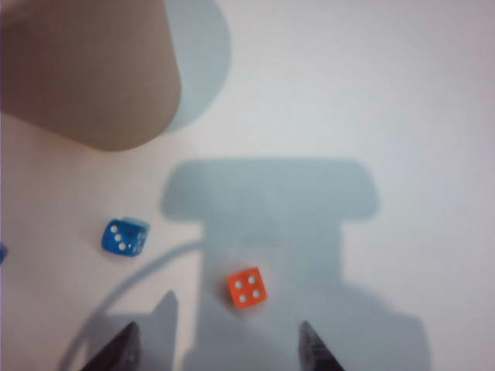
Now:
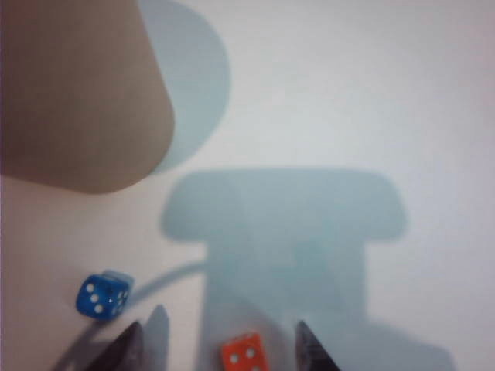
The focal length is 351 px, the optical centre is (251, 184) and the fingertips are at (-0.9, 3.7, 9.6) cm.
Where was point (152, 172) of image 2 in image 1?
[161, 134]
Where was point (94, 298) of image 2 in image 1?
[118, 238]
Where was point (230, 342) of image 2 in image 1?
[235, 272]
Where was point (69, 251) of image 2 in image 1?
[92, 200]
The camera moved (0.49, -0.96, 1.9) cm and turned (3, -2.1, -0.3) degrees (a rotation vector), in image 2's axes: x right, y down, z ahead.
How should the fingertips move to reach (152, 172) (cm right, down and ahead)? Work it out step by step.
In image 1: (161, 134)
Lens distortion: small
Corrected for the turn = (161, 134) rotated by (-3, 2.1, 0.3) degrees = (175, 153)
Disparity in x = 175 - 152 = 23 px
Pixels from centre = 175 - 251 = -76 px
Depth = (focal length * move right - pixels from centre * move ahead) / disparity = (351 * 0.49 - (-76) * 1.9) / 23 = (171.99 - (-144.4)) / 23 = 316.39 / 23 = 13.8 cm
Right of the camera = (x - centre x) * depth / focal length = (152 - 251) * 13.8 / 351 = -3.9 cm
Down from the camera = (y - centre y) * depth / focal length = (172 - 184) * 13.8 / 351 = -0.5 cm
From the fingertips = (right, down, depth) - fingertips = (-3.9, -0.5, 13.8) - (-0.9, 3.7, 9.6) = (-3.0, -4.2, 4.2) cm
Is that point where the fingertips would close? no
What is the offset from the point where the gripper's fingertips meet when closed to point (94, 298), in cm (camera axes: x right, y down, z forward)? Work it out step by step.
In image 1: (118, 238)
Lens distortion: small
Corrected for the turn = (118, 238) rotated by (-3, 2.1, 0.3) degrees = (131, 255)
Disparity in y = 255 - 298 = -43 px
Pixels from centre = 255 - 184 = 71 px
Depth = (focal length * move down - pixels from centre * move ahead) / disparity = (351 * (-0.96) - 71 * 1.9) / (-43) = (-336.96 - 134.9) / (-43) = -471.86 / (-43) = 11.0 cm
Right of the camera = (x - centre x) * depth / focal length = (94 - 251) * 11.0 / 351 = -4.9 cm
Down from the camera = (y - centre y) * depth / focal length = (298 - 184) * 11.0 / 351 = 3.6 cm
From the fingertips = (right, down, depth) - fingertips = (-4.9, 3.6, 11.0) - (-0.9, 3.7, 9.6) = (-4.0, -0.1, 1.4) cm
Is that point where the fingertips would close? maybe
